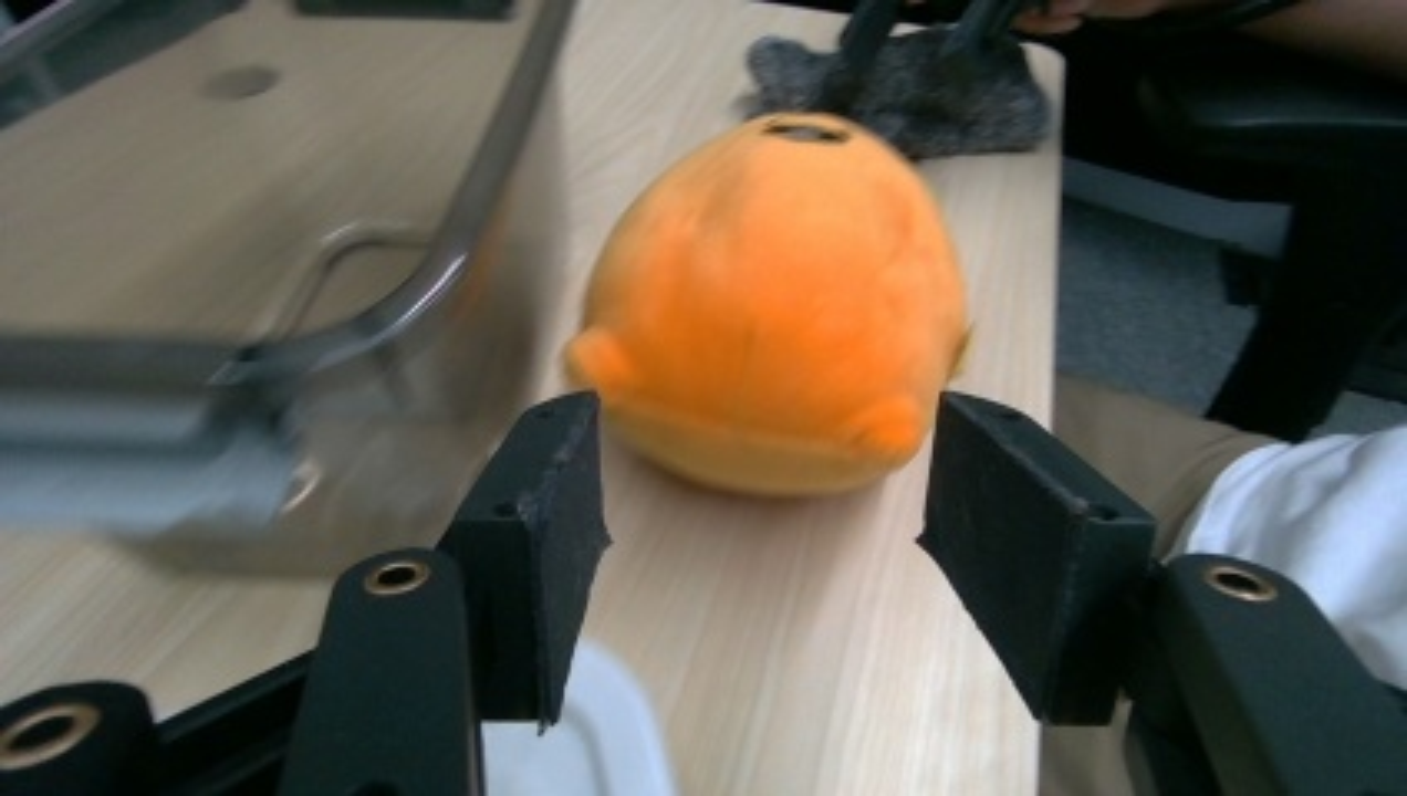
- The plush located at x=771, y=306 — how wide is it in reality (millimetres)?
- About 113 millimetres across.
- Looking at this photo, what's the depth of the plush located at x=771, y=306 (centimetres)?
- The plush located at x=771, y=306 sits about 19.9 centimetres away.
